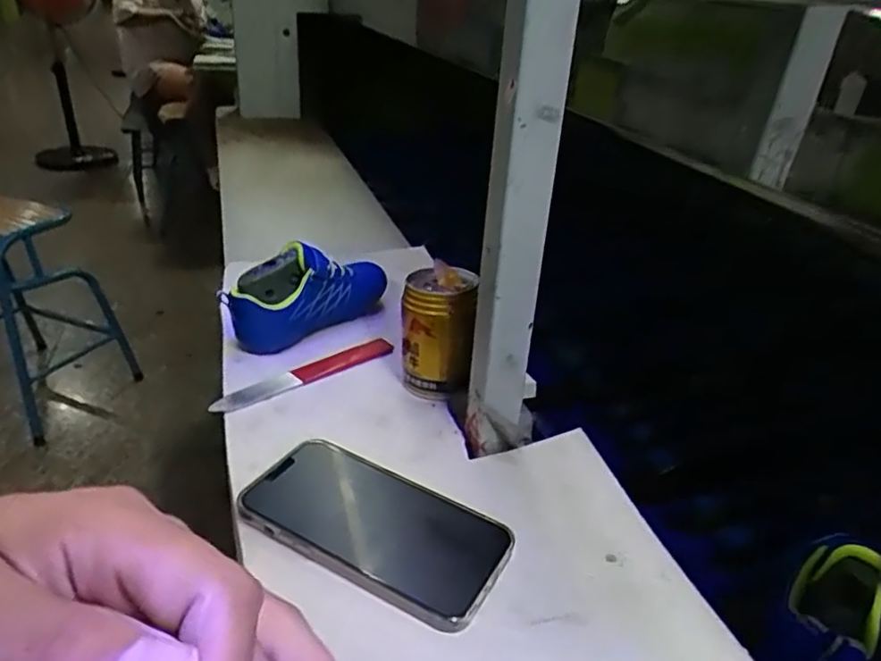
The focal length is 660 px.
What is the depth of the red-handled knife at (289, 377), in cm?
55.6
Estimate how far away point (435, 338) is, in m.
0.50
